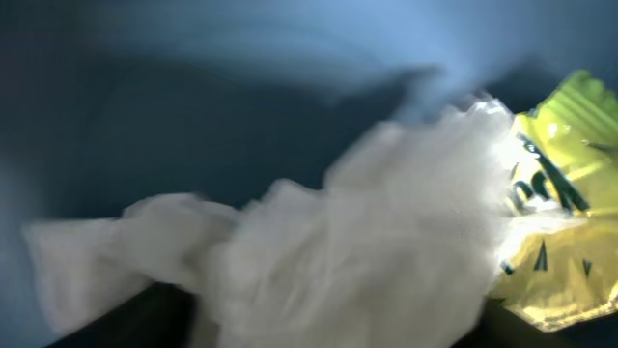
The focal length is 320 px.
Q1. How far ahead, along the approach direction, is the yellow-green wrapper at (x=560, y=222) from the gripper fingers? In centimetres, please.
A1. Approximately 1.4 centimetres.

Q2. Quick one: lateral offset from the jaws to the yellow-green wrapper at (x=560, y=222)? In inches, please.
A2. My estimate is 3.2 inches to the right.

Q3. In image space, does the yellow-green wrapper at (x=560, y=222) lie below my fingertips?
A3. No.

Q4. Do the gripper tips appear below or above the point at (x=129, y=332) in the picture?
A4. In the picture, the gripper tips are above the point at (x=129, y=332).

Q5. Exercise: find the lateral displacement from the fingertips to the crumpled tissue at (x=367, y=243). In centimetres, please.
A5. Something like 1.4 centimetres to the right.

